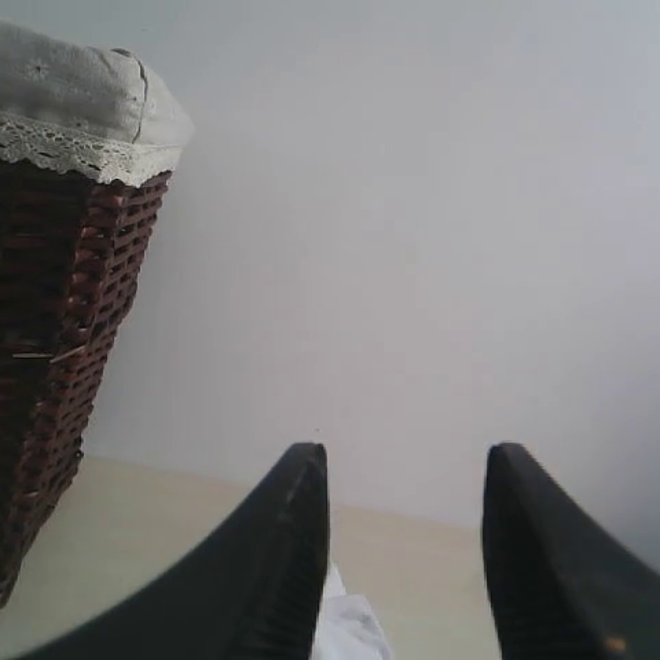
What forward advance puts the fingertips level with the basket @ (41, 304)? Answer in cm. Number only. 27.1
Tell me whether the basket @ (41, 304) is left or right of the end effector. left
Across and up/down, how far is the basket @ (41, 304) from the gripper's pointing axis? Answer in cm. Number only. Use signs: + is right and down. (-20.7, 6.6)
